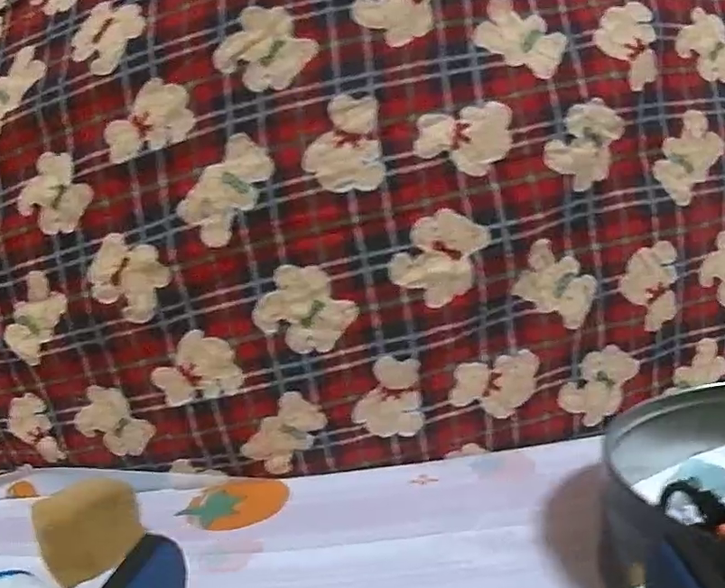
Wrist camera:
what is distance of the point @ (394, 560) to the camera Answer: 313mm, roughly.
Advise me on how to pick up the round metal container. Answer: Grip it by its rim or side and keep it level so that nothing inside spills out.
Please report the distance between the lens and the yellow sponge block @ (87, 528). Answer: About 322mm from the camera.
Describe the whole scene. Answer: A red and dark plaid fabric covered in cream teddy bears fills most of the view. Below it is a pale surface with an orange fruit-like print, with a tan block on a dark blue piece at the lower left and a round metal container holding some items at the lower right.
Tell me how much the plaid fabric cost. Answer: Can't tell from the photo.
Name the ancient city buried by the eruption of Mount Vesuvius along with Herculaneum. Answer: Pompeii.
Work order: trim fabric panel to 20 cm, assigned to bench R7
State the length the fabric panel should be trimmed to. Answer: The fabric panel should be trimmed to 20 cm.
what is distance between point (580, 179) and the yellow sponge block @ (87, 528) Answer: Roughly 450mm.
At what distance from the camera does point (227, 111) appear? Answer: Close to 407mm.
